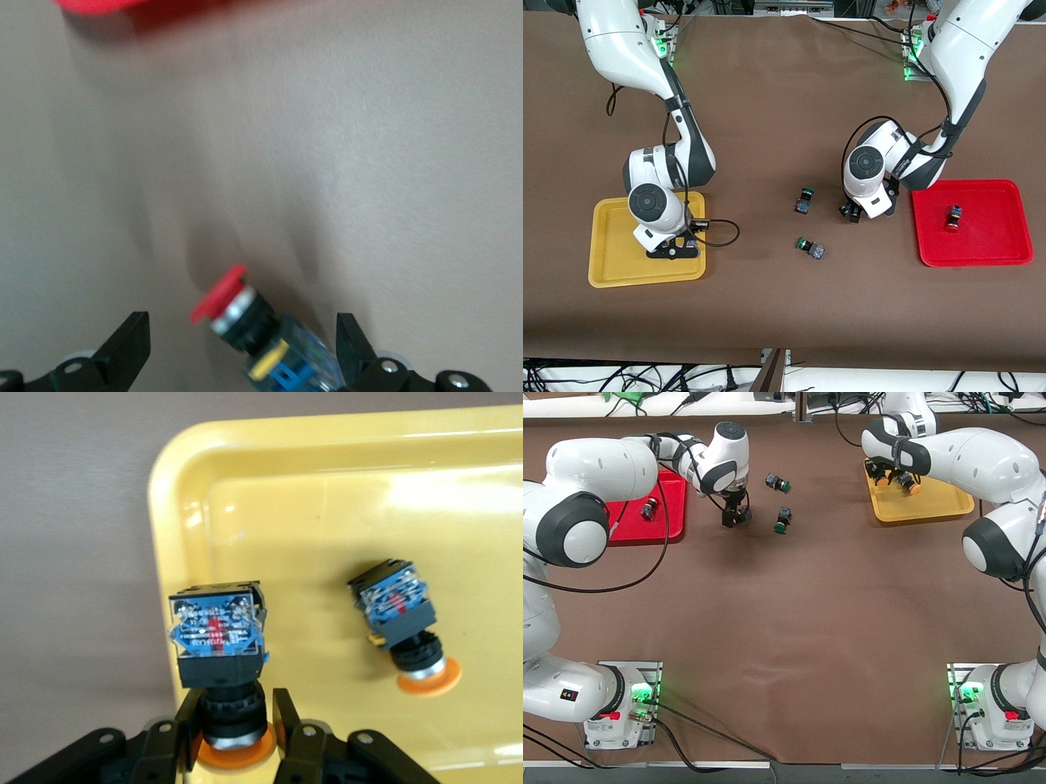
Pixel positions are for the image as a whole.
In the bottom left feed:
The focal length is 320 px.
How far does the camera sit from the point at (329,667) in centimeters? Approximately 21.7 cm.
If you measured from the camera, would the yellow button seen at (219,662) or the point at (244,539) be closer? The yellow button seen at (219,662) is the nearer one.
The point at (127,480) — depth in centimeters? Looks like 18.6 cm.
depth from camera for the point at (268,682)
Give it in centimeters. Approximately 21.5 cm.
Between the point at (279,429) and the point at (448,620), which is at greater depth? The point at (448,620), it's more distant.
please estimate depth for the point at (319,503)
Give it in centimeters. Somewhere near 19.4 cm.
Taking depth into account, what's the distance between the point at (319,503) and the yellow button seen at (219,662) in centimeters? It comes to 12.0 cm.
